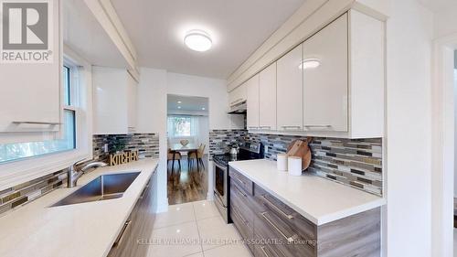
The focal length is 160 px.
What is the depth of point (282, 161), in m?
1.69
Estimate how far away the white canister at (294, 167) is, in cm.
152.1
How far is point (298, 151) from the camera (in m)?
1.65
